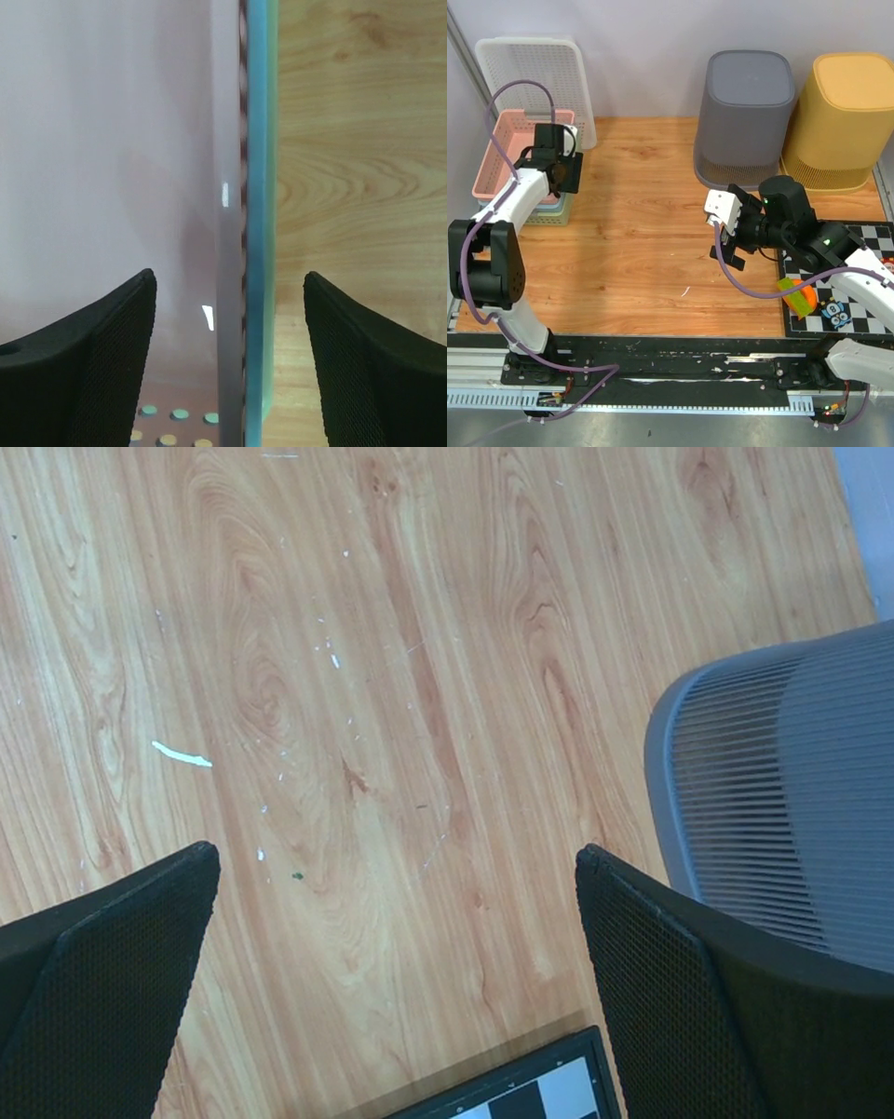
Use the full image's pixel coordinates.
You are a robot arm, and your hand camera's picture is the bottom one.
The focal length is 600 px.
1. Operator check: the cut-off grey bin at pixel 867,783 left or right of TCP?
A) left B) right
B) right
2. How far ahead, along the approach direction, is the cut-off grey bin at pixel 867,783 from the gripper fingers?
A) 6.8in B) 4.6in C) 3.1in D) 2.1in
B) 4.6in
